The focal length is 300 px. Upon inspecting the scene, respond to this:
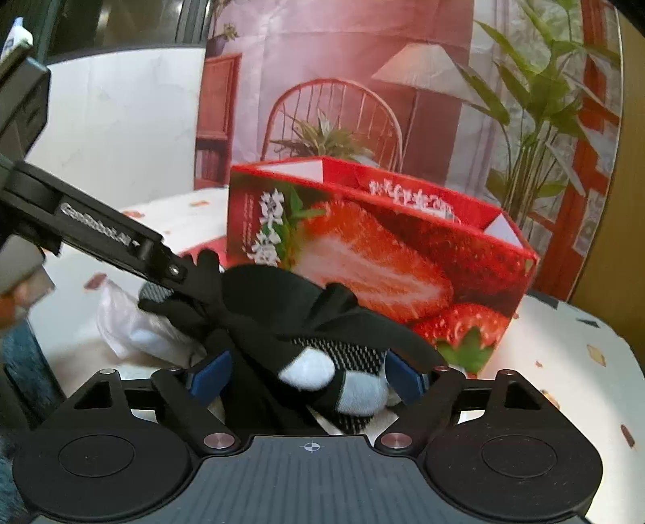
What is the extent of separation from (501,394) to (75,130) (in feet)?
4.673

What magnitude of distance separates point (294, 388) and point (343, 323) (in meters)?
0.073

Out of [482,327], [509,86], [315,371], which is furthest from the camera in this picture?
[509,86]

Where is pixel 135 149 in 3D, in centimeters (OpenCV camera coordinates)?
(-71.5, -54.2, 100.6)

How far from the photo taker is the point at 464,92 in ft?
1.644

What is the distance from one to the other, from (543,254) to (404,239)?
1.768ft

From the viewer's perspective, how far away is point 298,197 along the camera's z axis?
26.8 centimetres

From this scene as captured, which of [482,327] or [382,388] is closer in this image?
[382,388]

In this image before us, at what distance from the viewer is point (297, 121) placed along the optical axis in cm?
74.4

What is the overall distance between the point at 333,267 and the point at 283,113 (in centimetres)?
66.7

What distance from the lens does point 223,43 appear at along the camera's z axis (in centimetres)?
74.2

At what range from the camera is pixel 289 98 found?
727 millimetres

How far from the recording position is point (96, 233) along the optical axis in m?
0.106

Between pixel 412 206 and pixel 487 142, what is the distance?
315 millimetres

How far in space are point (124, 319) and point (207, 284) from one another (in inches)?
3.48

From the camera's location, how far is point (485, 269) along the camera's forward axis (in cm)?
21.1

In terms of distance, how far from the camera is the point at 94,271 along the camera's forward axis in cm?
31.1

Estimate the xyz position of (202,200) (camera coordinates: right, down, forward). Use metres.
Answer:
(-0.228, -0.174, 0.603)

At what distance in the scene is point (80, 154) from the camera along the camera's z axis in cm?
89.6

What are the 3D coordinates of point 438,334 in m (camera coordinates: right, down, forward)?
(0.117, 0.049, 0.254)

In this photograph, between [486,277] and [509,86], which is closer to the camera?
[486,277]

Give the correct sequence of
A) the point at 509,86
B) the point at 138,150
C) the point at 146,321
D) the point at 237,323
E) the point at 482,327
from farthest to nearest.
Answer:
the point at 138,150, the point at 509,86, the point at 482,327, the point at 146,321, the point at 237,323

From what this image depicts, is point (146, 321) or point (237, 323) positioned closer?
point (237, 323)
